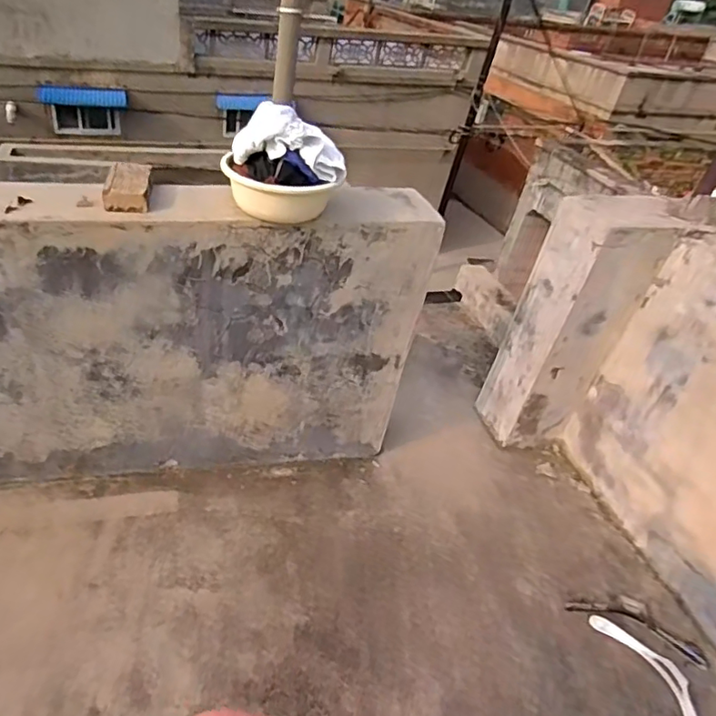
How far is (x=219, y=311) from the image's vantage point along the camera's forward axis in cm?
155.5

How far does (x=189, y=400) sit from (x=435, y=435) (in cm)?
107.7

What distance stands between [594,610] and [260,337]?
133.2 cm

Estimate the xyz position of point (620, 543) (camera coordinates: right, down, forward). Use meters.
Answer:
(0.897, 0.656, 2.076)

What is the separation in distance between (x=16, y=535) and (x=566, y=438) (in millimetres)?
2052

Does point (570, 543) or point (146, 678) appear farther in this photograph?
point (570, 543)

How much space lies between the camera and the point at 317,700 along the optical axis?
1.407 metres

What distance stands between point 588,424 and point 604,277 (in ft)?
2.034

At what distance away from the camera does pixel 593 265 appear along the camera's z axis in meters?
1.875

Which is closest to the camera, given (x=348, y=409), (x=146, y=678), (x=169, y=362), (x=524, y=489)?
(x=146, y=678)

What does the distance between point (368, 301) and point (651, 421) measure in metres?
1.070

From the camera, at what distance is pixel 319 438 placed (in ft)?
6.585

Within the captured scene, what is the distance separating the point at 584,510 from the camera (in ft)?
7.189

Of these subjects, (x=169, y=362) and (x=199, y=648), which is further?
(x=169, y=362)

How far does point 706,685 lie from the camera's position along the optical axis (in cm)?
170.1

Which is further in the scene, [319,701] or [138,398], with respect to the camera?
[138,398]

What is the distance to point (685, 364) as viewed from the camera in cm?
188.5

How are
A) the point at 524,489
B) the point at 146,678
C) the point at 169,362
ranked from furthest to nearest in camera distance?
1. the point at 524,489
2. the point at 169,362
3. the point at 146,678

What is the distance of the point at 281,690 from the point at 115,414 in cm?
94.2

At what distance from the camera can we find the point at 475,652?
1613 mm

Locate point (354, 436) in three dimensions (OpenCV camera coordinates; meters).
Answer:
(-0.029, 0.292, 2.039)

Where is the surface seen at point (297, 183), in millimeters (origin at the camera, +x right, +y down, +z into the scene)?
(-160, -431, 1341)

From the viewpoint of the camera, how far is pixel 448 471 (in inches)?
84.72
